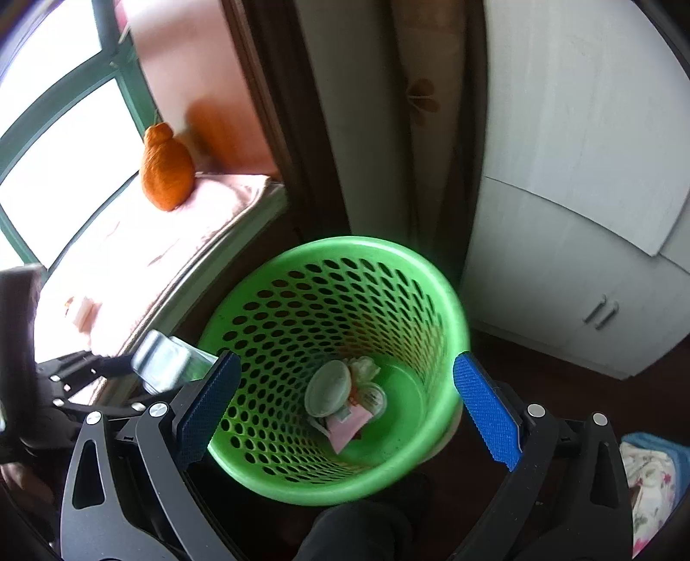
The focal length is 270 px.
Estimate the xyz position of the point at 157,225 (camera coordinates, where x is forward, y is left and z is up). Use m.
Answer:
(0.342, 0.305, 0.085)

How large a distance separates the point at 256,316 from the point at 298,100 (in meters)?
0.273

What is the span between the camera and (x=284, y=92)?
0.238m

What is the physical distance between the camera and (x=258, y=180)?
0.318 m

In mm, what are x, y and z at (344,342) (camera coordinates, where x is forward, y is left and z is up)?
(418, 3, -102)

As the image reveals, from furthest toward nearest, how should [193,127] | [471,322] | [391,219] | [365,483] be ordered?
[471,322]
[391,219]
[193,127]
[365,483]

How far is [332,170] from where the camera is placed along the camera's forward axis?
36.0 centimetres

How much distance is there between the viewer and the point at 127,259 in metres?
0.306

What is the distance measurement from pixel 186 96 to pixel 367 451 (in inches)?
23.51

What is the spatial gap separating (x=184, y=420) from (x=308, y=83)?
1.116ft

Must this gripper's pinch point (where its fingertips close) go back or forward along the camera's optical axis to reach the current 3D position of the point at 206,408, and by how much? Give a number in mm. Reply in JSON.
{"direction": "back", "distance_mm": 54}

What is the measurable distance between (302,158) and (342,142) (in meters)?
0.086

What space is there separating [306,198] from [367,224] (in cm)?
19.0

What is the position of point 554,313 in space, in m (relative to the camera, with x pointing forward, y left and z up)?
(0.479, -0.485, -0.081)

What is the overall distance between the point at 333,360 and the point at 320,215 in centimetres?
22.5

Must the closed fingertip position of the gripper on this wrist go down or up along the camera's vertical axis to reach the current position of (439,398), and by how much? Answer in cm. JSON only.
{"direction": "down", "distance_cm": 4.4}

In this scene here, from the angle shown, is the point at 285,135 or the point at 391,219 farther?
the point at 391,219

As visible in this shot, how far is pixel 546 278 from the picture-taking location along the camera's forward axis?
433 mm

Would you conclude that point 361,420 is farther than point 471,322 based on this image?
No

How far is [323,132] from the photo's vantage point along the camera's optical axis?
31.4 cm

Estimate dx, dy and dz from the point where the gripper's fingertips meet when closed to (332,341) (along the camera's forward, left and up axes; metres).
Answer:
(0.282, 0.023, -0.061)

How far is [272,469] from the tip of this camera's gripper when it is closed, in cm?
15.4

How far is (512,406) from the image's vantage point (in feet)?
0.221

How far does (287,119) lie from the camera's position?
26.1cm

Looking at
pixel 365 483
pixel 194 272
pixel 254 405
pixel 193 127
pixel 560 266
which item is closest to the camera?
pixel 365 483

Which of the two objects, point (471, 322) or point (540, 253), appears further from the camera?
point (471, 322)

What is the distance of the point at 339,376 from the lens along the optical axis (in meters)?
0.378
